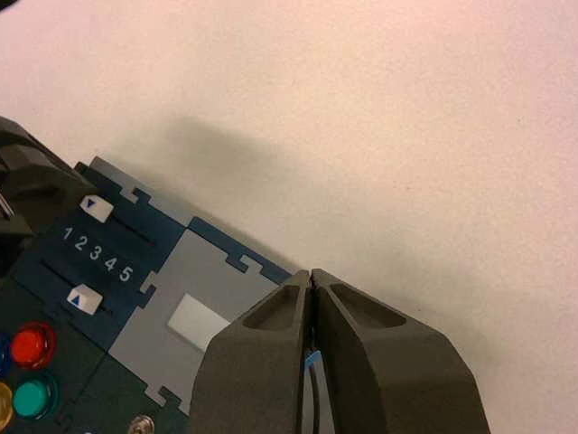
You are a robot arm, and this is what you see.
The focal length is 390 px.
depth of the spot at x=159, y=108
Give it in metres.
0.400
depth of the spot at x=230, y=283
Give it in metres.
0.254
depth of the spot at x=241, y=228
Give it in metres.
0.352
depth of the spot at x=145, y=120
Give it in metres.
0.398
